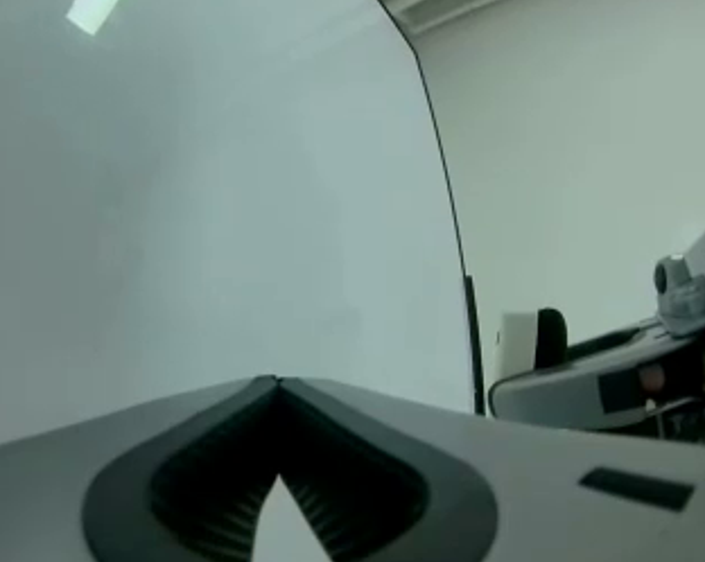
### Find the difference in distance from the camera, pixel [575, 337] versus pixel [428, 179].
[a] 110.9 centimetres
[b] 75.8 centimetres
b

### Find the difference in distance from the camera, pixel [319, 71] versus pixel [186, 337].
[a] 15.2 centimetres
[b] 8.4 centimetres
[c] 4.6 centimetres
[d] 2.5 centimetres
a

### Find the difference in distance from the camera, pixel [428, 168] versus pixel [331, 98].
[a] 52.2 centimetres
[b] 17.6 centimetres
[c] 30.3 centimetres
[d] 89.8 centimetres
c

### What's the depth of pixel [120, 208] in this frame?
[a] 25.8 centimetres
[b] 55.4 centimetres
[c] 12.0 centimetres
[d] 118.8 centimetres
c

